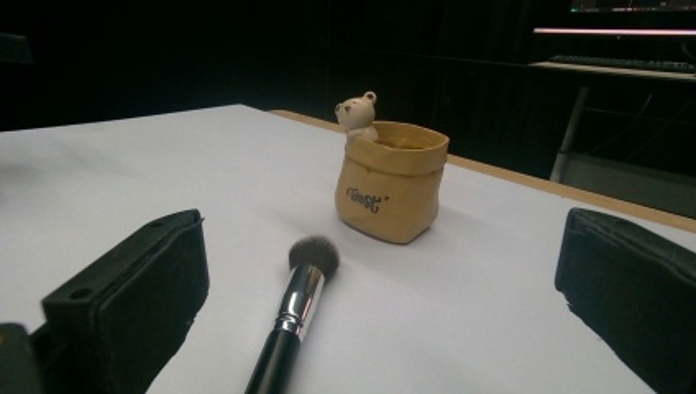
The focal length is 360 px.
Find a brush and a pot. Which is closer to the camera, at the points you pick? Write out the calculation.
Brush: at (296, 316), depth ≈ 18.0 cm
Pot: at (393, 179), depth ≈ 25.2 cm
Compare the depths: 18.0 < 25.2
Closer to the camera: brush
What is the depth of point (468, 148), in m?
2.055
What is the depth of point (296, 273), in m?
0.209
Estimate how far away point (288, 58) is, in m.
1.395
